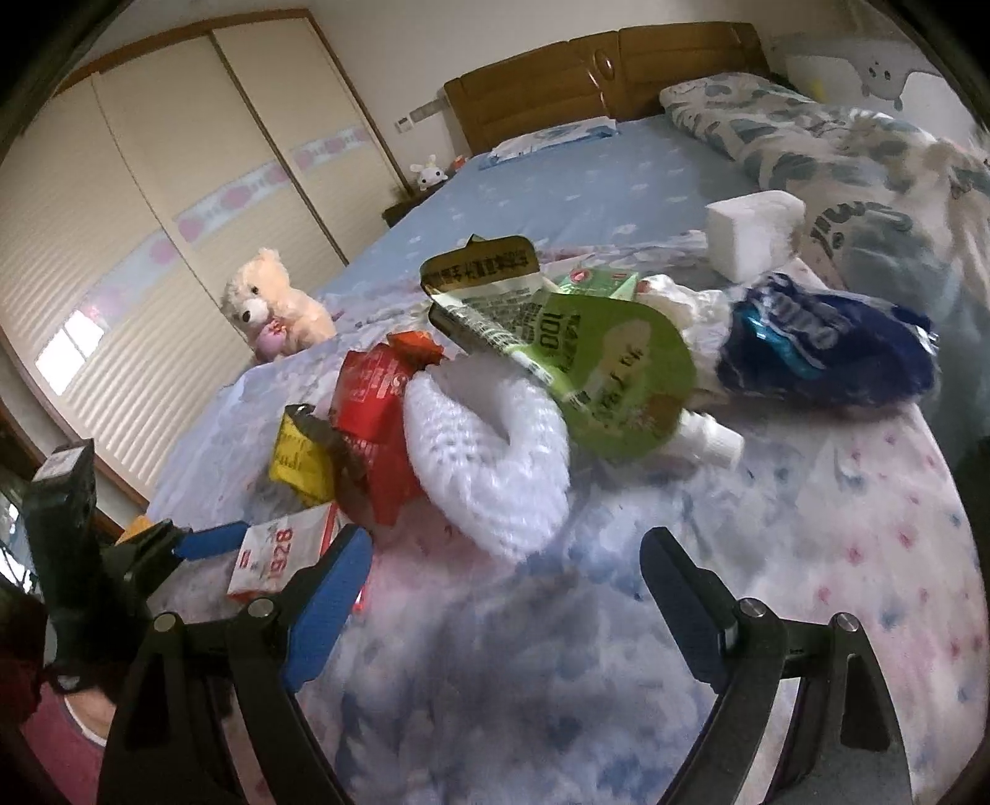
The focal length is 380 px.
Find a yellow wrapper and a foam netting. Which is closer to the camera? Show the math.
Yellow wrapper: pixel (301, 459), depth ~ 19.5 cm
Foam netting: pixel (489, 459), depth ~ 11.7 cm
Compare the depths: 11.7 < 19.5
Closer: foam netting
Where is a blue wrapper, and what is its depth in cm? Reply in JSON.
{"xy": [823, 347], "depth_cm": 10.4}
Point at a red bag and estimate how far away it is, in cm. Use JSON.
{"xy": [372, 422], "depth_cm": 16.3}
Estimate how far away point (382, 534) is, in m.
0.186
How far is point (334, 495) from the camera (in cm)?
20.0
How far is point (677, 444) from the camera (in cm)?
12.5
